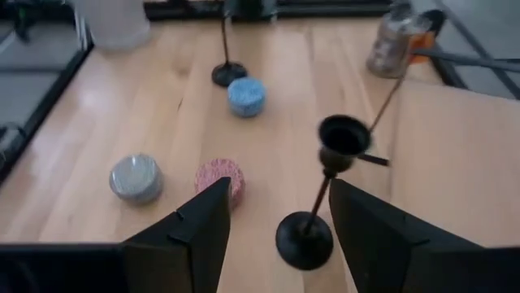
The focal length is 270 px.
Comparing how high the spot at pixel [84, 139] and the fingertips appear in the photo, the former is higher.
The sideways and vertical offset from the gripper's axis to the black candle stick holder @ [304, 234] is 4.3 centimeters to the right and 15.2 centimeters down.
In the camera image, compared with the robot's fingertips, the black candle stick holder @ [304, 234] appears lower.
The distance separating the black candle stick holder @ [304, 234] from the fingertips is 22.3 centimeters.
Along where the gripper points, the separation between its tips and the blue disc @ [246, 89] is 33.9 centimeters.
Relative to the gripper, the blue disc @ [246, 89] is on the left.
